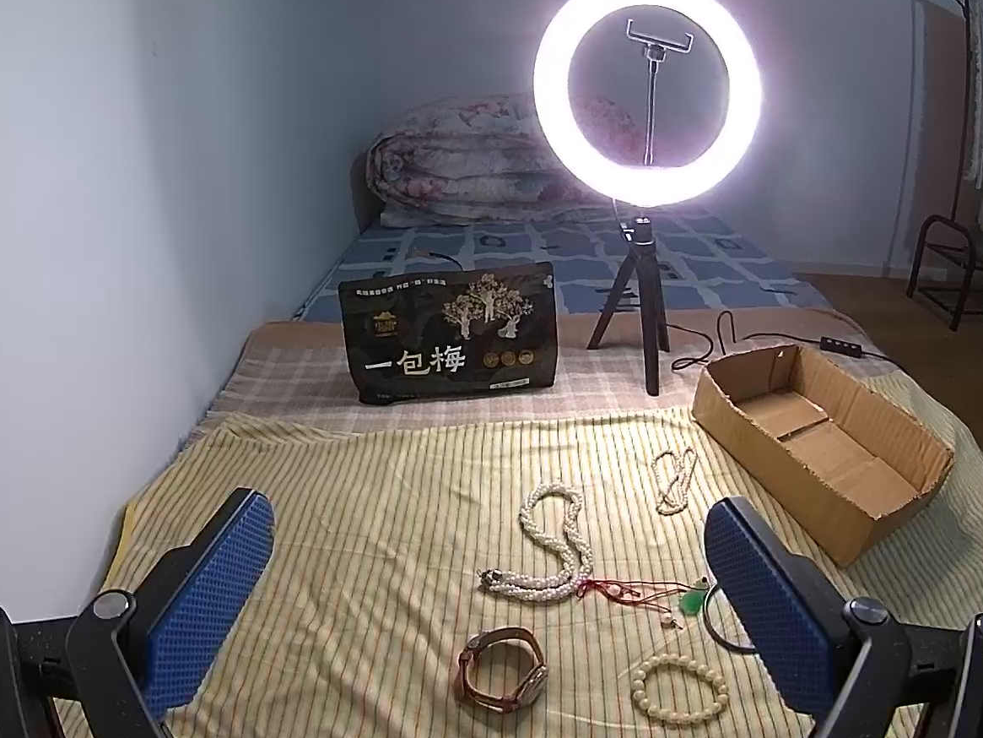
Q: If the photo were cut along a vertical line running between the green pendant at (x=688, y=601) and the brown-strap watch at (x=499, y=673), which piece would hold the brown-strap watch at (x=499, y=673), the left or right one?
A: Left.
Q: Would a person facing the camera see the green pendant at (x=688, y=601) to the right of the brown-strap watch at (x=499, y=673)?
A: No.
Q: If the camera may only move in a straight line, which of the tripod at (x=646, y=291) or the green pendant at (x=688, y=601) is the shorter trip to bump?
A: The green pendant.
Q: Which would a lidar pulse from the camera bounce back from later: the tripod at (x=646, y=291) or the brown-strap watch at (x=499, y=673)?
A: The tripod.
